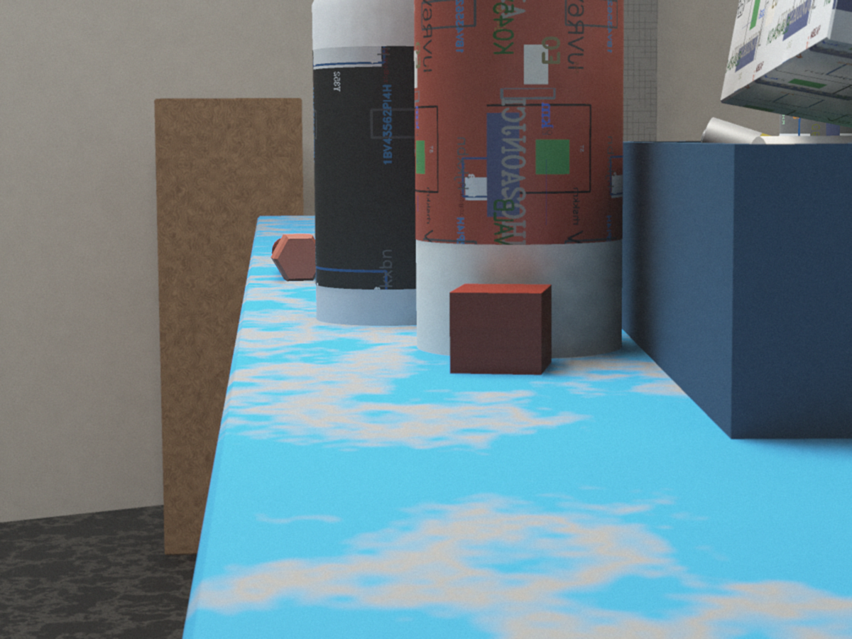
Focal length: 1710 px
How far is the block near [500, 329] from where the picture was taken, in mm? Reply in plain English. It's roughly 558 millimeters from the lens.
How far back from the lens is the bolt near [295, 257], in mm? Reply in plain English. Depth: 932 millimeters.
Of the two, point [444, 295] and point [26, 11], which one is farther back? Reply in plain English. The more distant is point [26, 11].
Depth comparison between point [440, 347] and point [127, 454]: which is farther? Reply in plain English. Point [127, 454], I'd say.
